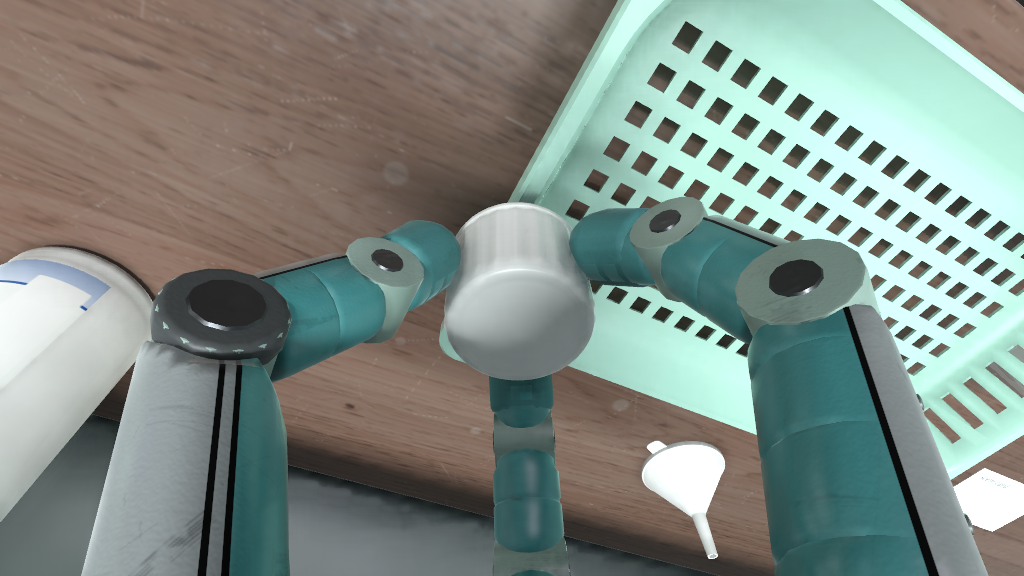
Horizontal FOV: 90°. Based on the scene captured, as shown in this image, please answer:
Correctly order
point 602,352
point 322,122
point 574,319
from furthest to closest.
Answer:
point 602,352 > point 322,122 > point 574,319

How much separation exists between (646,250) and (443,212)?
162 mm

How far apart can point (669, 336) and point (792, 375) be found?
0.194 metres

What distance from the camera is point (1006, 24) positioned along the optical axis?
0.685ft

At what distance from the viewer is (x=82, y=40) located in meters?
0.203

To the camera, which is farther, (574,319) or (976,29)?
(976,29)

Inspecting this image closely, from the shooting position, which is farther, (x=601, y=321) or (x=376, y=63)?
(x=601, y=321)

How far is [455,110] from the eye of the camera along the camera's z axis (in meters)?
0.222

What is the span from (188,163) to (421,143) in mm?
107

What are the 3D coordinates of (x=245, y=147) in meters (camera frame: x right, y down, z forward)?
(-0.120, -0.063, 0.229)

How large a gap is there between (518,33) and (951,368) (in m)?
0.278

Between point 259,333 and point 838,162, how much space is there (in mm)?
218

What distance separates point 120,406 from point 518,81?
1.035ft

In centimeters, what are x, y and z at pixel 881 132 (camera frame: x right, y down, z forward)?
(14.2, -6.0, 19.6)

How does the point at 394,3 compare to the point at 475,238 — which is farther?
the point at 394,3

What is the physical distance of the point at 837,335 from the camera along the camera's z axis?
6.5 cm

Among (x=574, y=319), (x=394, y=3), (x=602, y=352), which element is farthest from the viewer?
(x=602, y=352)

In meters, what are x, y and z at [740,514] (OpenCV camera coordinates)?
(0.184, 0.182, 0.411)

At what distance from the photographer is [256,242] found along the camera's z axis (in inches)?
10.12

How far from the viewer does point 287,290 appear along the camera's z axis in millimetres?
83

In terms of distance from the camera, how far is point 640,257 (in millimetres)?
108

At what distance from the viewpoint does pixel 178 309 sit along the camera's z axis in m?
0.070

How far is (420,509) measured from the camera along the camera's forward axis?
0.397 metres
